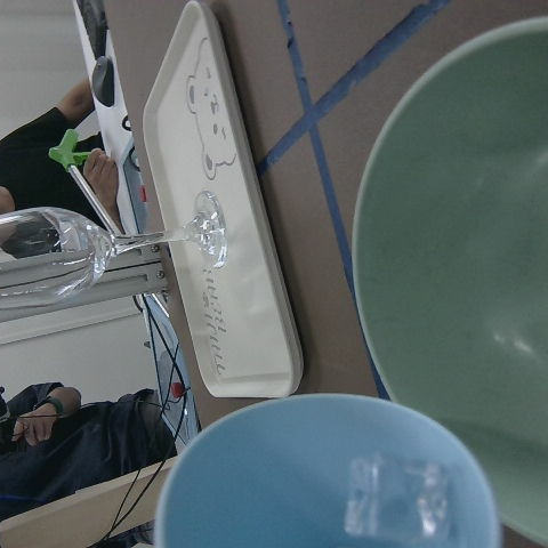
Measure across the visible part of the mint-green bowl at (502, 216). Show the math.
Real size: about 13.3 cm
Edge pixels: (501, 29), (501, 512)
Size in the image = 512 - 29 = 483 px
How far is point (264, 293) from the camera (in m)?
0.403
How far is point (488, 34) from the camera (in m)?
0.128
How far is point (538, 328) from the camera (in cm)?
18.5
